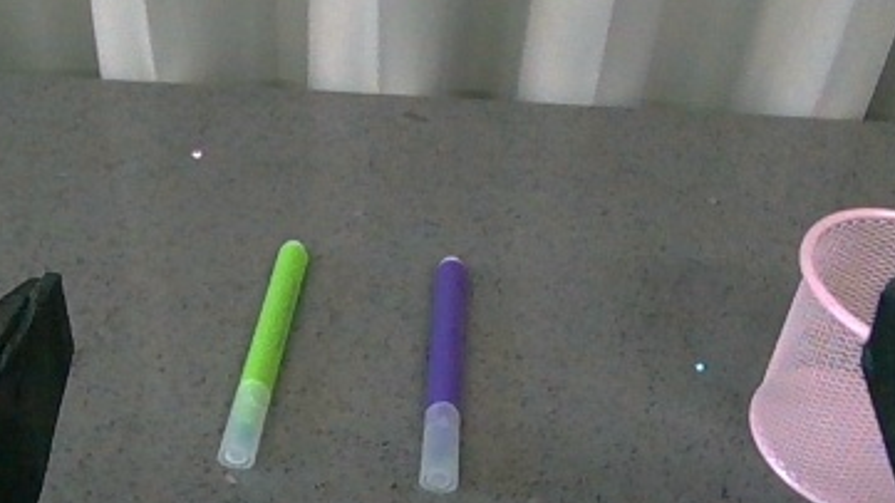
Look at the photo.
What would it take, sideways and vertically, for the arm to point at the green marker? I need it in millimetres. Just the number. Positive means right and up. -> -60, -258
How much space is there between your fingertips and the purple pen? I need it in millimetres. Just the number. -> 398
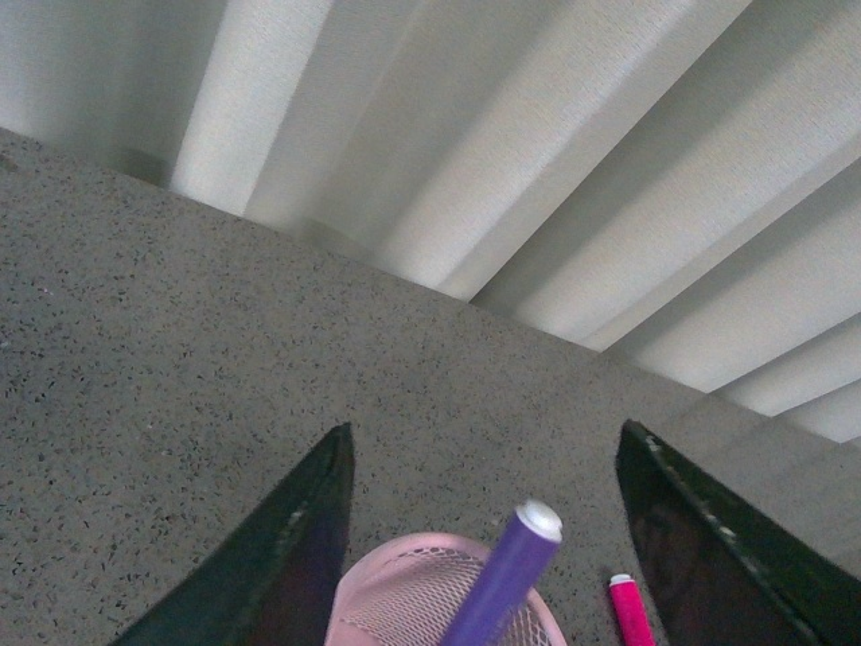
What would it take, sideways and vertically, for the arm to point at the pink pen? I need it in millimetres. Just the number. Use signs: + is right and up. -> 110, -232
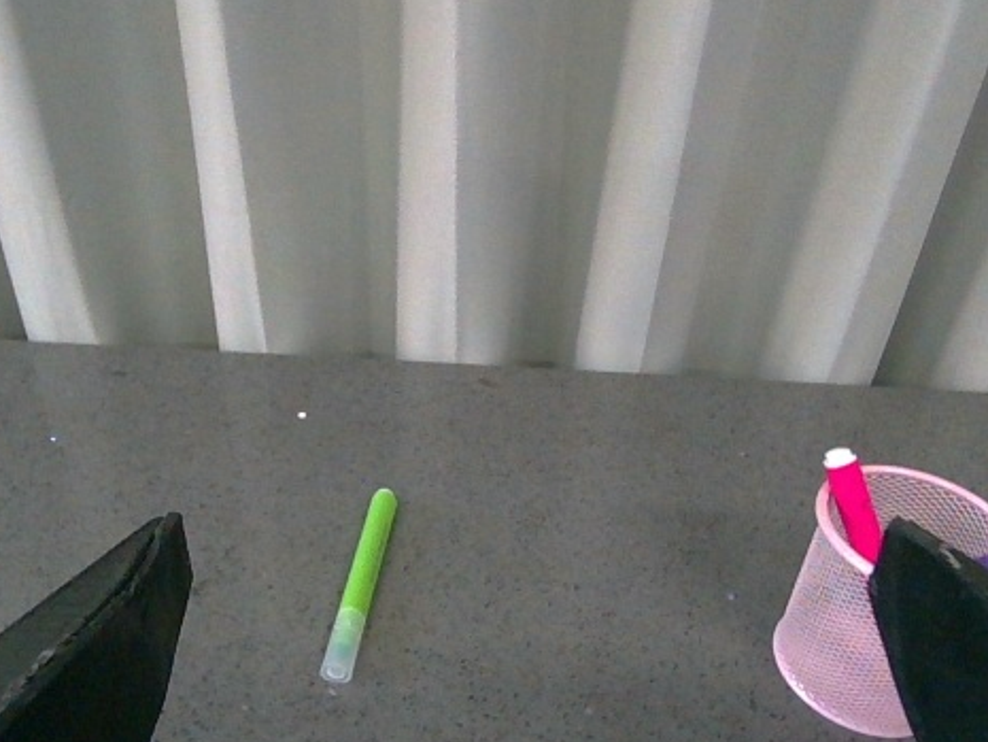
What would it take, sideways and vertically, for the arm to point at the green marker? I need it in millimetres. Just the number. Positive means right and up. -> -59, -262
